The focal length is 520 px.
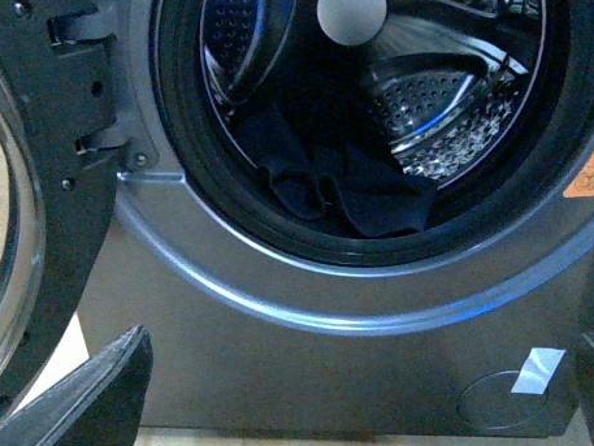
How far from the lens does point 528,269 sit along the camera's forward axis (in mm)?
490

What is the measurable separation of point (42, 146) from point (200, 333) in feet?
0.86

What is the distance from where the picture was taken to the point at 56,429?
2.76 inches

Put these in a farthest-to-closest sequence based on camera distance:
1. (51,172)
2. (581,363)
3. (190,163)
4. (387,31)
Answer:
(387,31), (190,163), (51,172), (581,363)

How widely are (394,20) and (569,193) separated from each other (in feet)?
1.42

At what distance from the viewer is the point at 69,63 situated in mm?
359

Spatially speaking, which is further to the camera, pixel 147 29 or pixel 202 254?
pixel 202 254

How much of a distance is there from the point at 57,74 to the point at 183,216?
16.2cm

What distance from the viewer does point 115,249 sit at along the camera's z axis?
481 millimetres

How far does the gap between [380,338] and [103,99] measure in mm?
350

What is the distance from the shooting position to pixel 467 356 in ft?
1.82

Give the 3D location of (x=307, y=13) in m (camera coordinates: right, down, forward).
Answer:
(0.016, -0.306, 0.776)

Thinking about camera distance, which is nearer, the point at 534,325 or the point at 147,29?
the point at 147,29

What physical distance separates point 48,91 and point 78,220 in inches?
4.09

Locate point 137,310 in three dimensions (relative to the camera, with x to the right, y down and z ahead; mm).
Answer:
(-160, 88, 521)

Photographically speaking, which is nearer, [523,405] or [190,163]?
[190,163]

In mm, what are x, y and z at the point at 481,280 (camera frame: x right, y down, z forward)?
(181, 56, 501)

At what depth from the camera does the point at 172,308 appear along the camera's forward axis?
0.53 meters

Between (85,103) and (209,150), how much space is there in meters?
0.13

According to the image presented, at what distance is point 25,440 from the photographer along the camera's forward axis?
0.07 meters

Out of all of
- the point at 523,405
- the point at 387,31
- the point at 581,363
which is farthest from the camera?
the point at 387,31

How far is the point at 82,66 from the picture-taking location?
37.0 centimetres

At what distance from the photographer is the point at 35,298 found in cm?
38.5
